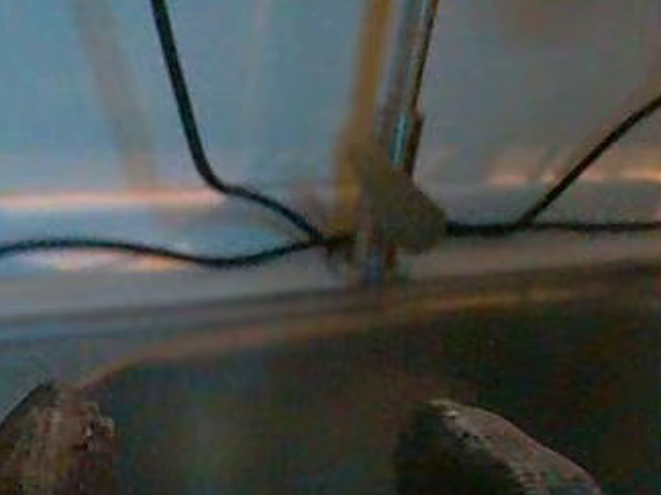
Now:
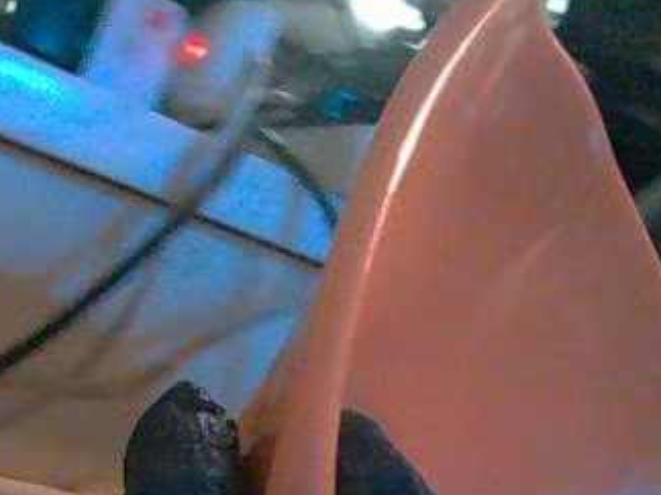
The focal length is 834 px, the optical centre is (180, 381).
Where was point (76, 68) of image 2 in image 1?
out of view
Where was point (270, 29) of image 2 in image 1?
out of view
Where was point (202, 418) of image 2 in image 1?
on the gripper
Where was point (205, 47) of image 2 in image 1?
out of view
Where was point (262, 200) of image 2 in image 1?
out of view
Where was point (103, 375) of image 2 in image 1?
out of view
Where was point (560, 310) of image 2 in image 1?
out of view
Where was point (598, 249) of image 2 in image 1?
out of view
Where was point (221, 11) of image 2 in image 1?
out of view
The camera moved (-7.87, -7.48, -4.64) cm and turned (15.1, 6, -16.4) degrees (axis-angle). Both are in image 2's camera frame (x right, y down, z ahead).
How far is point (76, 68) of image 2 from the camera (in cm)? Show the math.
In image 1: out of view, so can't triangulate
Depth ≈ 41.9 cm
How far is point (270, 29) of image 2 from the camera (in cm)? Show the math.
In image 1: out of view, so can't triangulate
Depth ≈ 39.4 cm
